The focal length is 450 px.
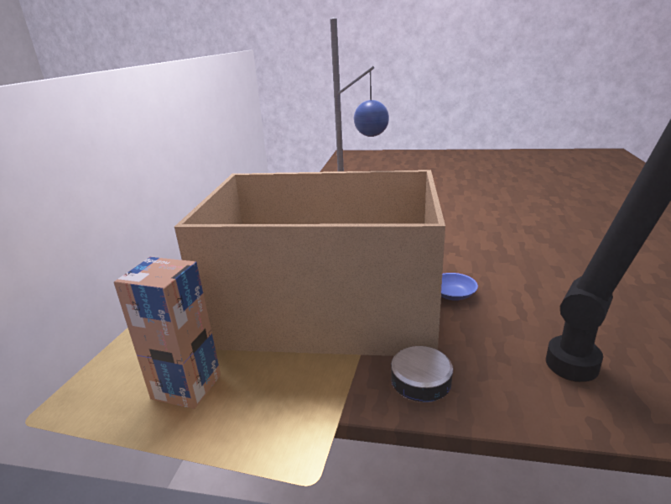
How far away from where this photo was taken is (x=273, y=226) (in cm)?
62.2

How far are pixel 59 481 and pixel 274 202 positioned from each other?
2.253 ft

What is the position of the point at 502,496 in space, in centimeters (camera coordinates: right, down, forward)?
(45.6, 66.4, 121.7)

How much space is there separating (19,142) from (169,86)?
0.525 meters

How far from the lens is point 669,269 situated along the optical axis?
0.889 metres

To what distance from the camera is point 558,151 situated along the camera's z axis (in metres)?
1.707

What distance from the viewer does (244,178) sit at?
863 millimetres

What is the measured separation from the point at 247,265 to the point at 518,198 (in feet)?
3.030

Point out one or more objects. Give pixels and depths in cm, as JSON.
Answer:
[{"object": "box", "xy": [169, 329], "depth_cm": 56.2}, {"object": "ball", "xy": [371, 118], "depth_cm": 80.7}, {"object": "bowl", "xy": [457, 286], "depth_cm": 86.3}, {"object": "can", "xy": [422, 374], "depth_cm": 60.9}]

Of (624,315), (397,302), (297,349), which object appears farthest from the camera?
(624,315)

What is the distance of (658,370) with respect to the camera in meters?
0.640

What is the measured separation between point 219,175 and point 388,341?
3.492 ft

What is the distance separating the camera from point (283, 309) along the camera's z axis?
0.683 metres

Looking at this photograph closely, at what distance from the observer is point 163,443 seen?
1.867 ft

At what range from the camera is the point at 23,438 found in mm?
811

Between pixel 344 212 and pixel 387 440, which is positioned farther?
pixel 344 212

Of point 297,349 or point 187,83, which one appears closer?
point 297,349

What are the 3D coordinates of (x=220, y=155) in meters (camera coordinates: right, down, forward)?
(-0.399, -0.333, 1.547)
